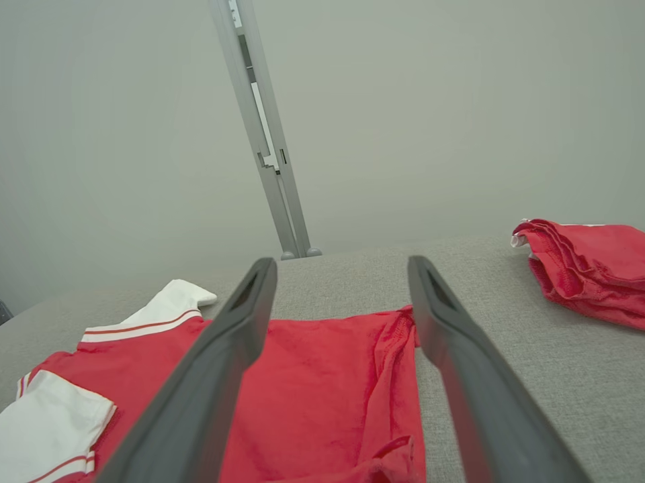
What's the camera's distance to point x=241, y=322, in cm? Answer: Somewhere near 8 centimeters.
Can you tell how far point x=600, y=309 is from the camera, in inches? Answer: I'd estimate 11 inches.
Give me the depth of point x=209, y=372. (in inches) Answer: Looks like 3 inches.
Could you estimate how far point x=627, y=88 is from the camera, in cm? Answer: I'd say 65 centimeters.
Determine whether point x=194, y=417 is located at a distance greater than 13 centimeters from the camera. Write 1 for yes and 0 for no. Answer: 0
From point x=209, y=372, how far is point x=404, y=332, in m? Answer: They're about 0.25 meters apart.
